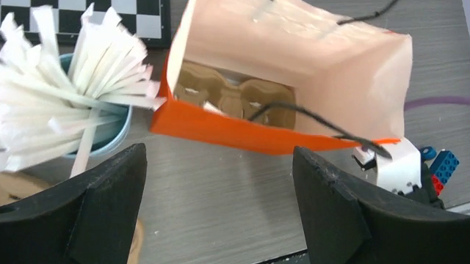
Prompt: how far left or right do the fingers have to go to be in line with the cup at (106, 146)
[m] No need to be exact. Leave out the unit. Count right as positive.
Response: -0.12

Prompt: Forward distance along the gripper's pointing direction, fingertips to the cup at (106, 146)? [m] No need to be exact. Leave out the unit.
Response: 0.10

